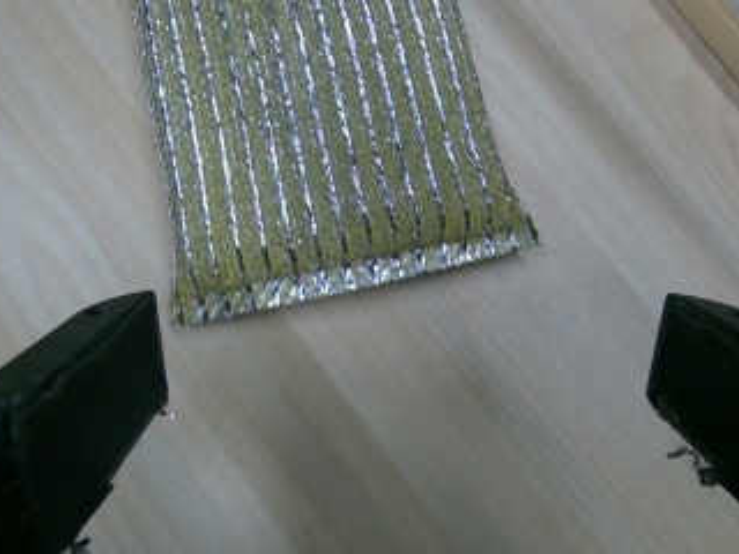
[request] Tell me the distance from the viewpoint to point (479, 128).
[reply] 147 millimetres
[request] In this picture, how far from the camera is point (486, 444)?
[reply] 133 millimetres
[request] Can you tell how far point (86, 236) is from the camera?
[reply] 136 millimetres
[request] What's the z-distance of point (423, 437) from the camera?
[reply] 132 millimetres
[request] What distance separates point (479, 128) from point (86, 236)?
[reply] 115 millimetres
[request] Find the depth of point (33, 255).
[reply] 135 millimetres
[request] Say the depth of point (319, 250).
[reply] 137 millimetres
